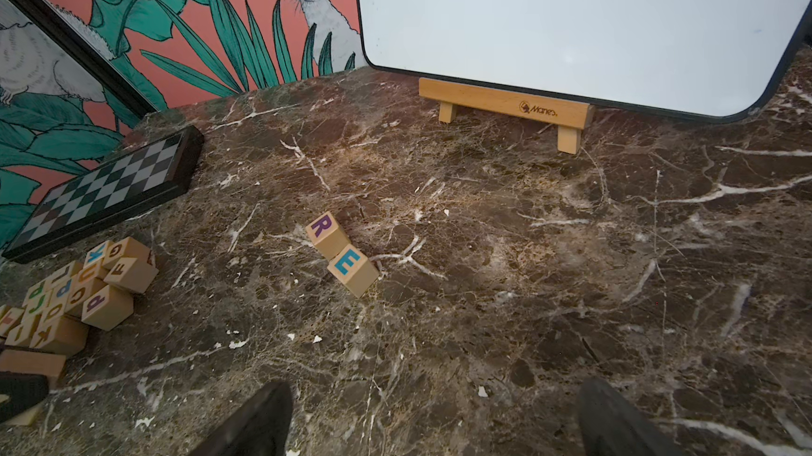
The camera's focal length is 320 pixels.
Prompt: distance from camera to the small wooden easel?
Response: Depth: 283 mm.

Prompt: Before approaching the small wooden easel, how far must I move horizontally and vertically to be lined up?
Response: 124 mm to the right and 35 mm up, then it's aligned.

